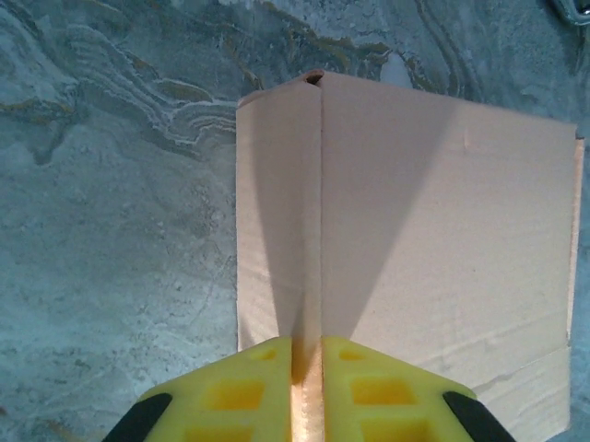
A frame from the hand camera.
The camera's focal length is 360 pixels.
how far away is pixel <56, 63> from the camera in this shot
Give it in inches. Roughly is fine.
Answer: Somewhere near 4 in.
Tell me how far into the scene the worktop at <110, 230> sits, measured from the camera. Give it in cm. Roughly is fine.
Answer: It's roughly 10 cm from the lens.
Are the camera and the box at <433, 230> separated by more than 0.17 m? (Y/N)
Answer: N
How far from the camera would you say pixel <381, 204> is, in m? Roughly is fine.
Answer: About 0.10 m.
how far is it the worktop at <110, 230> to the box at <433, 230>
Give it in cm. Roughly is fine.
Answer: About 9 cm.
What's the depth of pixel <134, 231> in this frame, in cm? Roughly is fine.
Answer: Estimated at 10 cm.
